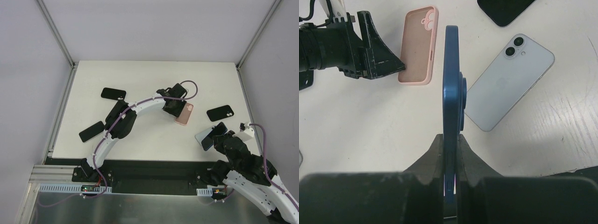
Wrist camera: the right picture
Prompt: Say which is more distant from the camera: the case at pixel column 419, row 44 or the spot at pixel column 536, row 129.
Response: The case at pixel column 419, row 44

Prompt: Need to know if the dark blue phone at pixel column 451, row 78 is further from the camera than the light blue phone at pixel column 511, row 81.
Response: No

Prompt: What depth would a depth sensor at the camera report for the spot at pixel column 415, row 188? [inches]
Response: 1.6 in

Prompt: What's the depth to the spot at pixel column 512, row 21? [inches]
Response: 11.8 in

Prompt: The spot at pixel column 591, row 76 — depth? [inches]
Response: 9.5 in

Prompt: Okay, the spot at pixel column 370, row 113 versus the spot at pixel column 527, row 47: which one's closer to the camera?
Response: The spot at pixel column 527, row 47

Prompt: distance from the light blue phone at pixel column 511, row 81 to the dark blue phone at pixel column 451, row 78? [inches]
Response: 8.7 in

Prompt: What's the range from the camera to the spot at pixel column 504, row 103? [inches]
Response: 11.3 in

